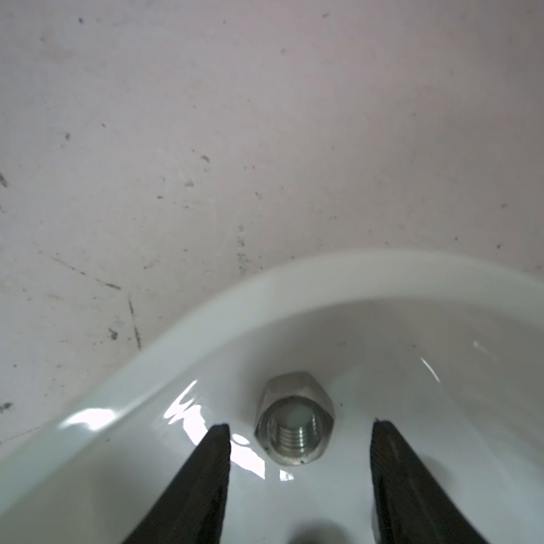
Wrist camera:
Report the distance the silver nut at <294, 410> lies ahead of the fingertips along the gripper's heading. Reply in plain English. Around 5 millimeters forward.
